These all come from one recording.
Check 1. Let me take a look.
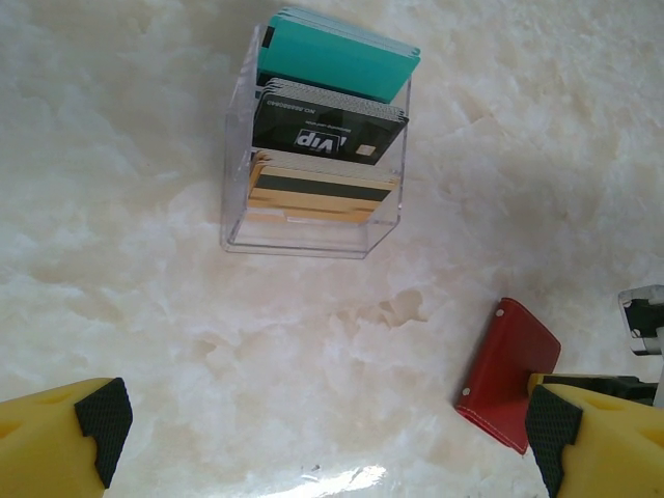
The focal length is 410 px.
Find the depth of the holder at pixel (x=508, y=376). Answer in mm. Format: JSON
{"value_mm": 329}
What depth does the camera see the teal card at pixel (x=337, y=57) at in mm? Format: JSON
{"value_mm": 230}
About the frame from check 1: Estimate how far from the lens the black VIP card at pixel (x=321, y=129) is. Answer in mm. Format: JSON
{"value_mm": 239}
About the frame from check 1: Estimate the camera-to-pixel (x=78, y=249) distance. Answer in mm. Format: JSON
{"value_mm": 226}
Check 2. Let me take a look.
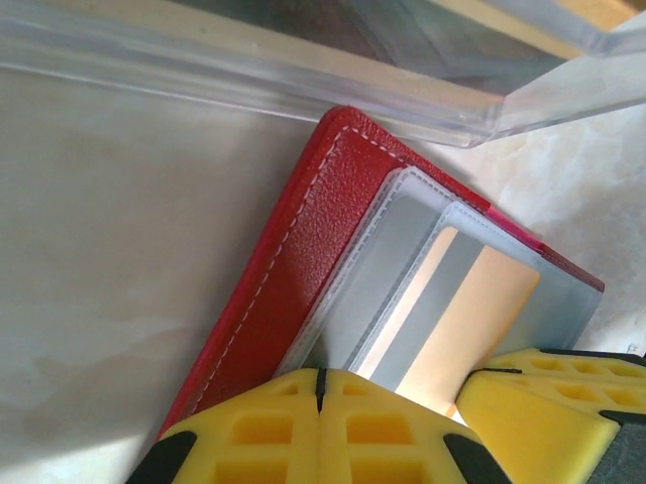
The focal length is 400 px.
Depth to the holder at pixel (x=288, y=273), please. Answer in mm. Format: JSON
{"value_mm": 78}
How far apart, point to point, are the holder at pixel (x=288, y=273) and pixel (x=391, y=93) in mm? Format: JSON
{"value_mm": 43}
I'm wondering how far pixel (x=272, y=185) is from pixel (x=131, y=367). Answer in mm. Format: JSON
{"value_mm": 46}
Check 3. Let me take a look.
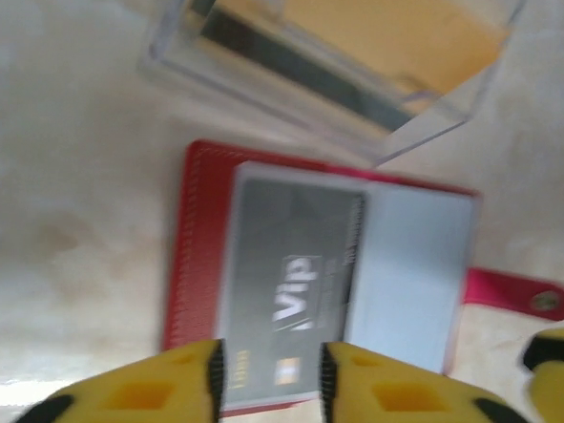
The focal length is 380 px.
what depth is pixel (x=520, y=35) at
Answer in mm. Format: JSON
{"value_mm": 215}
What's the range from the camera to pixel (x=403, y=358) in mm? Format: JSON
{"value_mm": 182}
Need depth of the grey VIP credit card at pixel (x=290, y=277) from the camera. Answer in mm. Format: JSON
{"value_mm": 146}
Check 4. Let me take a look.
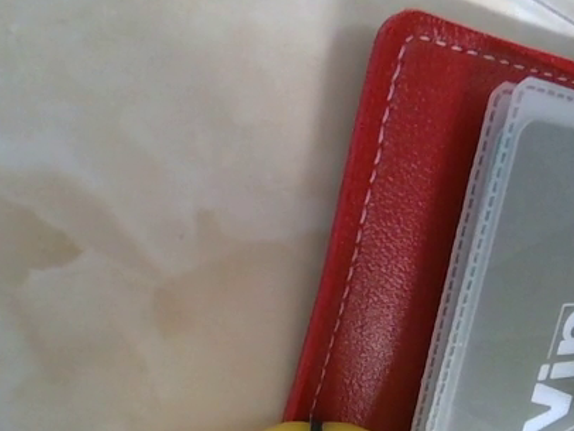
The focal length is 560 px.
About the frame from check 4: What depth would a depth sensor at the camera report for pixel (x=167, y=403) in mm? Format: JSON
{"value_mm": 85}
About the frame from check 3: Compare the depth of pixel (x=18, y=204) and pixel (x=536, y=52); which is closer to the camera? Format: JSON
{"value": "pixel (x=18, y=204)"}
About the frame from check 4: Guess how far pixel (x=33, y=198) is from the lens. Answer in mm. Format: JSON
{"value_mm": 73}
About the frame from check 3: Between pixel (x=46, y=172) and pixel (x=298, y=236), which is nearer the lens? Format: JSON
{"value": "pixel (x=46, y=172)"}
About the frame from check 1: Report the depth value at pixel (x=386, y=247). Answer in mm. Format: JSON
{"value_mm": 313}
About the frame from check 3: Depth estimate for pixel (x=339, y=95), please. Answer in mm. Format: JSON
{"value_mm": 141}
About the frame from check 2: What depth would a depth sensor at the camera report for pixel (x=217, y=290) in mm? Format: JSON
{"value_mm": 82}
